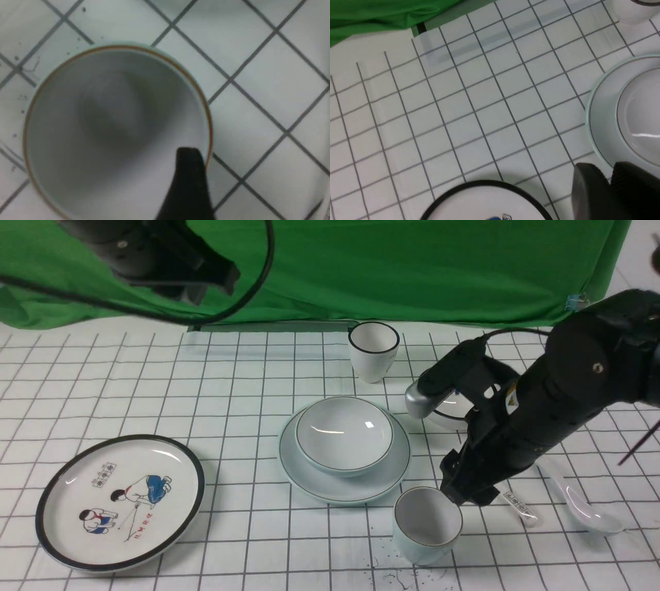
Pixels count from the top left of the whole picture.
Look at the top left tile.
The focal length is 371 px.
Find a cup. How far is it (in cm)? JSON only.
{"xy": [113, 121], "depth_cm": 21.6}
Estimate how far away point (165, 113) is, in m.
0.198
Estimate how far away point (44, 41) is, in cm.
21.3
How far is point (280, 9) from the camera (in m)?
0.223
